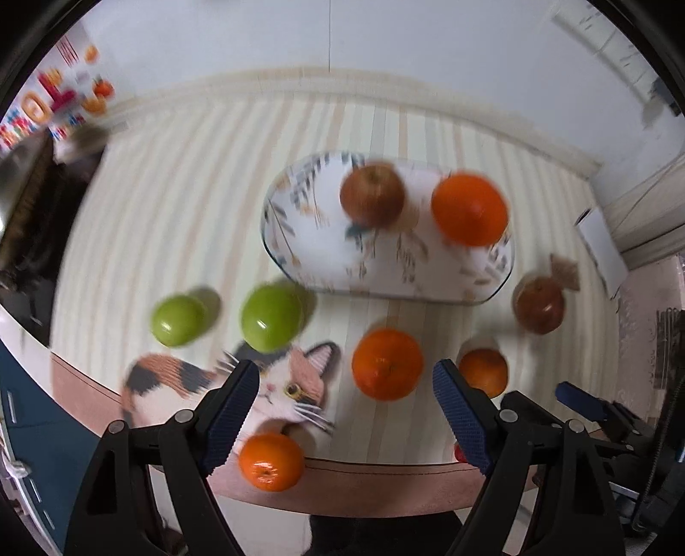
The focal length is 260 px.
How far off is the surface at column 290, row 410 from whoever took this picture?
241 millimetres

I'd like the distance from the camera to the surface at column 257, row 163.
296 millimetres

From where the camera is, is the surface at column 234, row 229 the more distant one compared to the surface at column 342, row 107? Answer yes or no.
no

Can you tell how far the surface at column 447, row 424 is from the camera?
244 millimetres

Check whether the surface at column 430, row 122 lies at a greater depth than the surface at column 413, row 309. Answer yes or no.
yes

